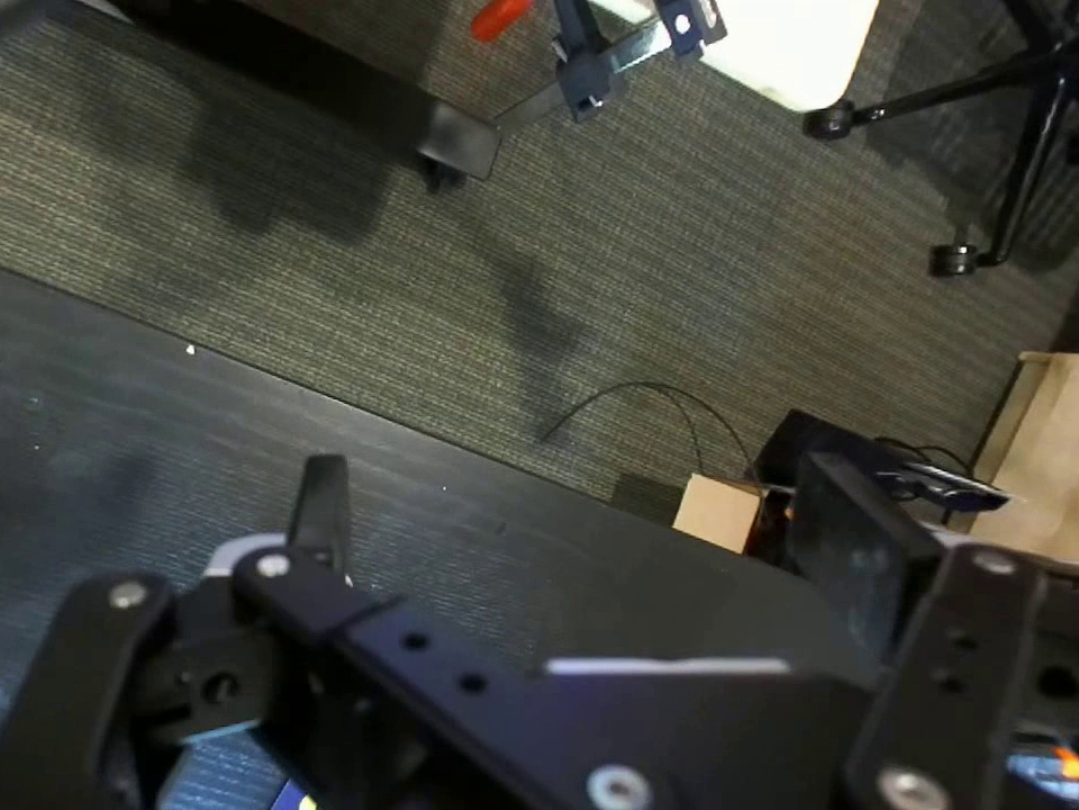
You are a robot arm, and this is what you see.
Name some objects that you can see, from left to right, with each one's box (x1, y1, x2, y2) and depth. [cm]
small cardboard box: [672, 474, 761, 554]; 122.1 cm
black electronic device: [753, 410, 1009, 512]; 125.4 cm

